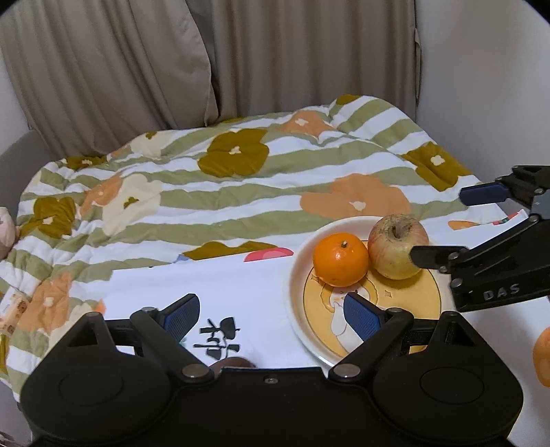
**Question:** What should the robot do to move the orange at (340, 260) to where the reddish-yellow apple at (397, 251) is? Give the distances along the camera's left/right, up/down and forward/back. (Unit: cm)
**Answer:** right by 5.6 centimetres; up by 0.9 centimetres; back by 1.9 centimetres

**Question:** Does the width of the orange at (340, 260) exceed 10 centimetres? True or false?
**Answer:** false

